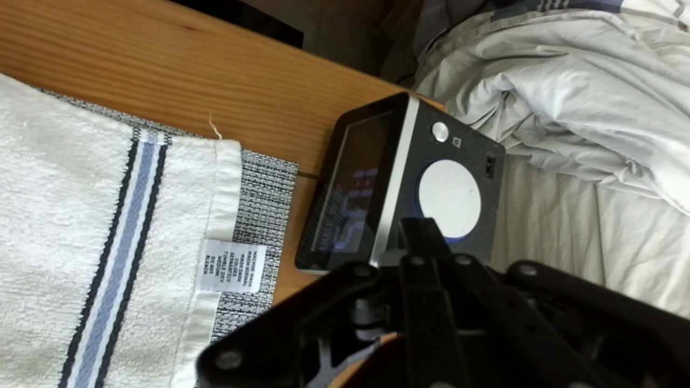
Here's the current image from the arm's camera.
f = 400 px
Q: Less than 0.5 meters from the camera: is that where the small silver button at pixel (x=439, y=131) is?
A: yes
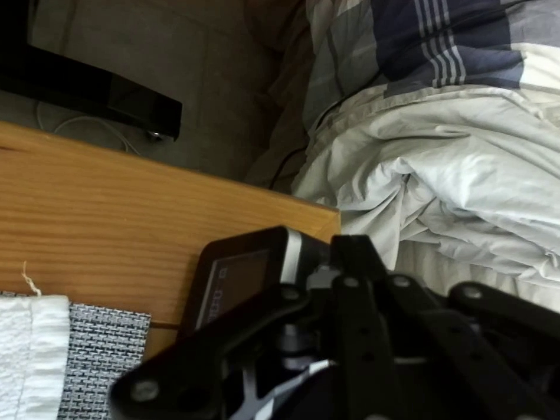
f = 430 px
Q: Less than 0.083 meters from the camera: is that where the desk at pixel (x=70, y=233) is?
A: no
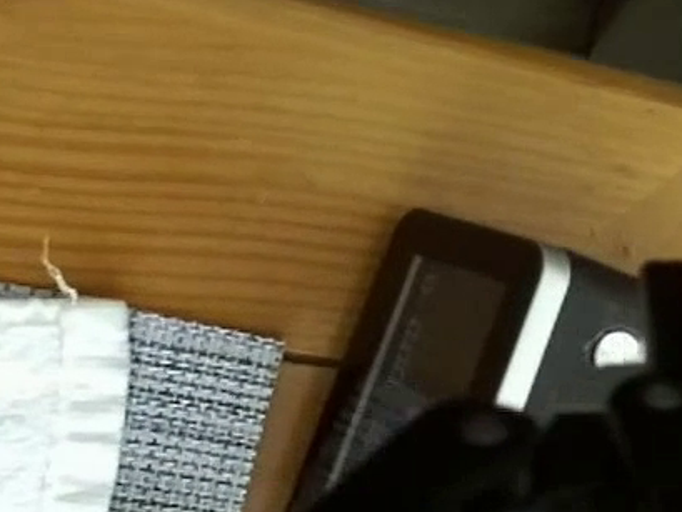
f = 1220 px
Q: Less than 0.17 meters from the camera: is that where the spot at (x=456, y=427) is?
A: yes
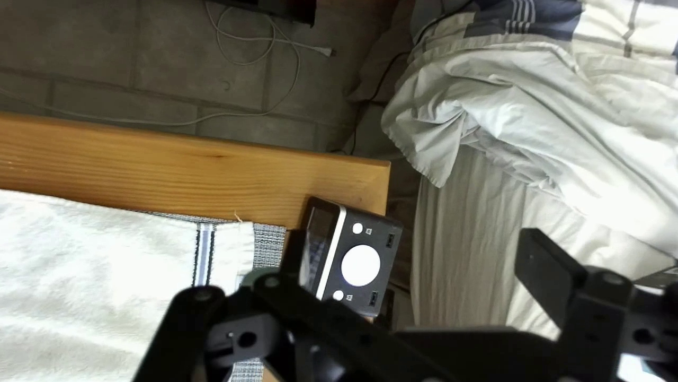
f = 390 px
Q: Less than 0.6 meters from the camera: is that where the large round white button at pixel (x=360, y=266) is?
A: yes
